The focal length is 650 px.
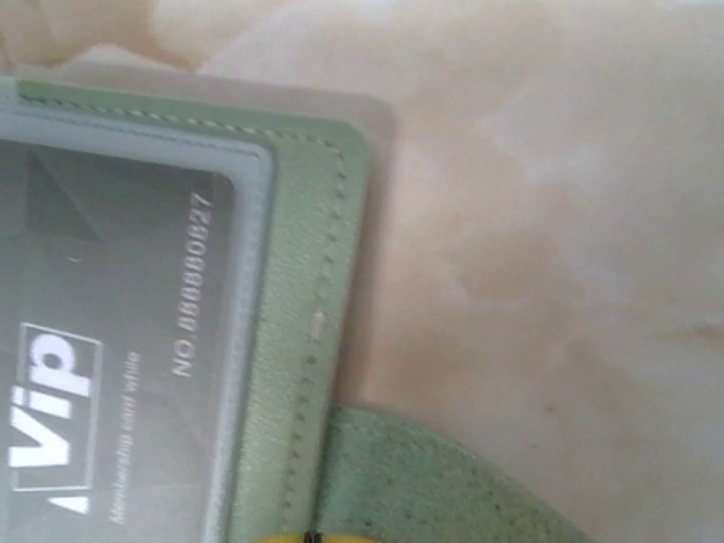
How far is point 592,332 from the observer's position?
3.50 inches

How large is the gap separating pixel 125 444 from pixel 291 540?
0.035 meters

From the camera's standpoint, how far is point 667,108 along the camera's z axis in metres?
0.085

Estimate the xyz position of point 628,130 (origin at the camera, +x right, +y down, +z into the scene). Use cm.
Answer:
(3.4, -1.8, 8.6)

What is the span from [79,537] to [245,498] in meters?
0.033

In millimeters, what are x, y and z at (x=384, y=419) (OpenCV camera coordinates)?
(3, 22, 95)

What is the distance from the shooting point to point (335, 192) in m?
0.093

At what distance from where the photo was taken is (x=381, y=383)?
0.096 meters

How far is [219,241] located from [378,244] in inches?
0.92

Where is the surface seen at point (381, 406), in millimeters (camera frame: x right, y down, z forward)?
(3, 20, 97)

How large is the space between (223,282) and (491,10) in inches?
2.06

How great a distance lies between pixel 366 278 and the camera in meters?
0.096

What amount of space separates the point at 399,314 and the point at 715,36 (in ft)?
0.171

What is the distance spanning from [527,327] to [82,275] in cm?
6.8

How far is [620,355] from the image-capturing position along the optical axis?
0.290 ft

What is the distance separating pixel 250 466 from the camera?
0.097 m

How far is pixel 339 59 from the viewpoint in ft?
0.308

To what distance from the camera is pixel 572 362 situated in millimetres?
90
